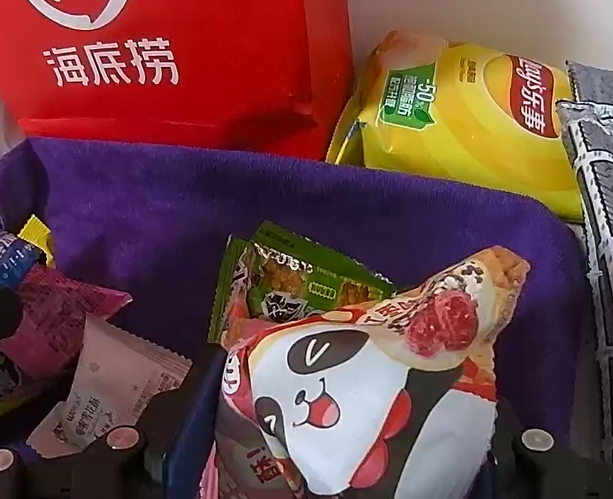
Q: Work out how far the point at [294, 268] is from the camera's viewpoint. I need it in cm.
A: 15.9 centimetres
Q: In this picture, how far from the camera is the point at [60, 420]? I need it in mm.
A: 152 millimetres
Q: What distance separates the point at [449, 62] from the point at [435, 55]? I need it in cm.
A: 1.0 centimetres
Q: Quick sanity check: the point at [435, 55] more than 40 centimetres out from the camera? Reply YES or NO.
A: NO
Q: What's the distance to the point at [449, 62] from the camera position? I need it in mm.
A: 227 millimetres
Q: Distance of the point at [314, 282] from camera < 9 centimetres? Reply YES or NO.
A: NO
